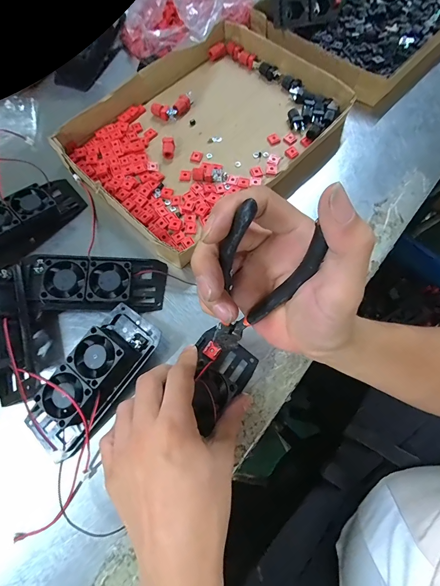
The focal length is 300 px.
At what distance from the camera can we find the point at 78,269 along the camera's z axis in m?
0.296

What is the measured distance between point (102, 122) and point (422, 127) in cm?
41.8

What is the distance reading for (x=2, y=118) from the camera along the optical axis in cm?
39.0

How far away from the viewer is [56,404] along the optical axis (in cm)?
25.8

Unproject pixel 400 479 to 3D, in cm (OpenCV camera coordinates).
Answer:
(22.2, 22.8, 37.4)

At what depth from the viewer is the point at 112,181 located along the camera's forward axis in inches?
14.20

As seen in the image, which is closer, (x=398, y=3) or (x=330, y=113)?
(x=330, y=113)

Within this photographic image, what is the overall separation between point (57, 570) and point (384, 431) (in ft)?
1.446

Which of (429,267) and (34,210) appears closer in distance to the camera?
(34,210)

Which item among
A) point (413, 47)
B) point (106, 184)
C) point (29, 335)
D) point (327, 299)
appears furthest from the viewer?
point (413, 47)

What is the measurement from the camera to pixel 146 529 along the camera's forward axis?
7.18 inches

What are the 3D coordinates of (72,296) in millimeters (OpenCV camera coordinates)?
(-139, 4, 289)

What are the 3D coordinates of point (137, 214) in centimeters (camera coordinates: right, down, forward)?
(-9.3, -8.9, 34.5)

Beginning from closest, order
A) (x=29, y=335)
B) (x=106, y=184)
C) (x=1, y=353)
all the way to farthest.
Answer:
(x=1, y=353)
(x=29, y=335)
(x=106, y=184)

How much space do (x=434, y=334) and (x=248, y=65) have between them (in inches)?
16.67

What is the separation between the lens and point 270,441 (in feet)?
2.633

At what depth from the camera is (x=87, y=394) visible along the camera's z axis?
0.832ft

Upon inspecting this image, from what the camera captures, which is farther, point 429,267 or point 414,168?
point 429,267

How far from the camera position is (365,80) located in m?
0.397

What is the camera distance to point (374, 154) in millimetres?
383

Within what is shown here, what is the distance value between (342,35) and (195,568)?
2.056 feet

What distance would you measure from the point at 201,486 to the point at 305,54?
514mm

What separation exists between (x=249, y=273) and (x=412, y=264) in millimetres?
901
